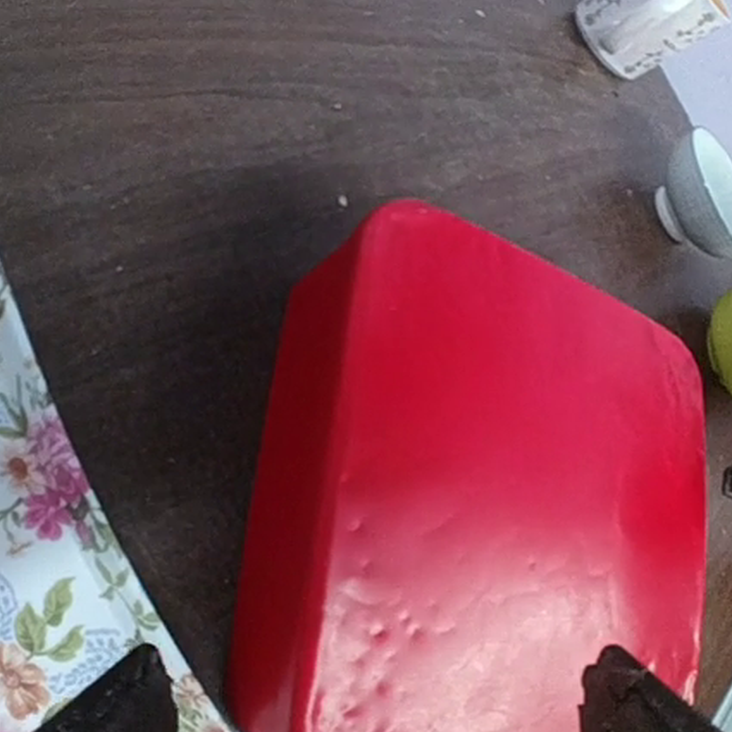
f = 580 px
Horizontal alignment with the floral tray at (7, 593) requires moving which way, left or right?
left
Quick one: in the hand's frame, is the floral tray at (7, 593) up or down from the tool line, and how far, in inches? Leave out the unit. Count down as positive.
1.1
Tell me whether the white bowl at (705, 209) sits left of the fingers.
no
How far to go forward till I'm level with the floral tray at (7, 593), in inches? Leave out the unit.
1.5
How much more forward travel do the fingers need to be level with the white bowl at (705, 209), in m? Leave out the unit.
0.315
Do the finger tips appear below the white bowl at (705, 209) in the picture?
yes
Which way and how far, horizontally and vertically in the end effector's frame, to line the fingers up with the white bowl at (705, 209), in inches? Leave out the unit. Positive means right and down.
9.3, -2.1
